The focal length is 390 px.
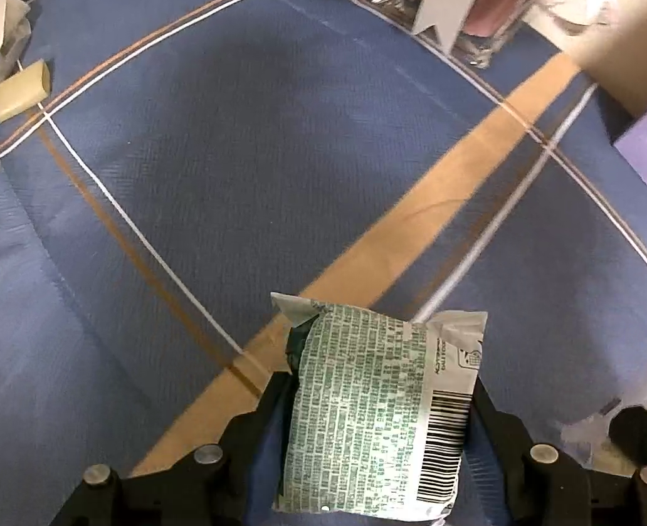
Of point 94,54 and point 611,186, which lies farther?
point 611,186

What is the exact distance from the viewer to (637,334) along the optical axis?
0.183 metres

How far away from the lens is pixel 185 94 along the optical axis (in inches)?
7.64

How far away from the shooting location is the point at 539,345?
171mm

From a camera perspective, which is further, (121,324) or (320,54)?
(320,54)

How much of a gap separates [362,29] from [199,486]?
0.272 metres

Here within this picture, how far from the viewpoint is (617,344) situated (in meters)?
0.178

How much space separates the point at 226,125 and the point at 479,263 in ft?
0.488

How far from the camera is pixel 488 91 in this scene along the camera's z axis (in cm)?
23.1

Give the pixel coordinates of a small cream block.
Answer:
(22,90)

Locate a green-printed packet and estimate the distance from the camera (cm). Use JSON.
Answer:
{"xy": [383, 410], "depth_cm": 9.7}

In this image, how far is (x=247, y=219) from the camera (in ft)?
0.568

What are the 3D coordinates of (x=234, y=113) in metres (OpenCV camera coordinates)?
(-0.050, -0.080, 0.193)

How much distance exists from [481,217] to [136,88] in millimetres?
211

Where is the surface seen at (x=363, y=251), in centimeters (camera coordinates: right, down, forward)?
(1.8, -0.5, 17.5)

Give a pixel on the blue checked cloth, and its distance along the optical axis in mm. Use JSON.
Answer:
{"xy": [153, 202], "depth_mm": 170}

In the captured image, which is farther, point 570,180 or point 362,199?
point 570,180

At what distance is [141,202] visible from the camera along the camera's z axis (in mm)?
169

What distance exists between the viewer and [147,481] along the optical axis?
72 mm

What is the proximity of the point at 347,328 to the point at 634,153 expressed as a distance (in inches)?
11.47
